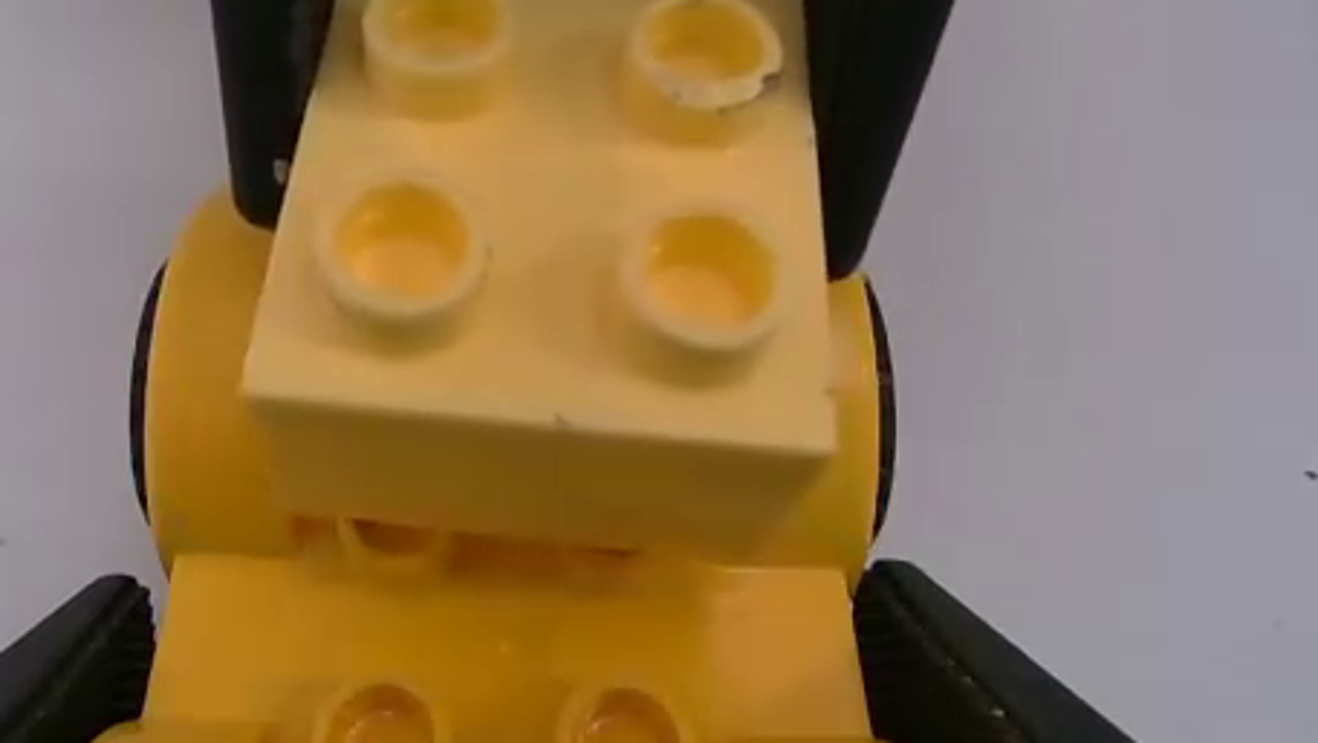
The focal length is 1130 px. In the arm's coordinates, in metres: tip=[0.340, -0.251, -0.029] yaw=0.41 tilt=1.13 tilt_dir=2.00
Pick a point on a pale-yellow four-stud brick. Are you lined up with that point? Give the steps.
Pale-yellow four-stud brick: at (544, 160)
Spot straight below the gripper: (501, 634)
Offset right in the image ≈ 0.004 m
Offset up in the image ≈ 0.017 m
Image right, in the arm's axes = (cos(yaw), sin(yaw)) = (cos(0.41), sin(0.41)) = (0.917, 0.399)
Image up, in the arm's axes = (-sin(yaw), cos(yaw)) = (-0.399, 0.917)
Move = offset right × image right + offset up × image up = 0.004 × (0.917, 0.399) + 0.017 × (-0.399, 0.917) = (-0.003, 0.017) m
Goal = tip + move = (0.340, -0.251) + (-0.003, 0.017) = (0.337, -0.234) m
Distance to move = √((-0.003)² + 0.017²) = 0.017 m
Lined up (within 0.02 m)? 0.017 < 0.02, so yes
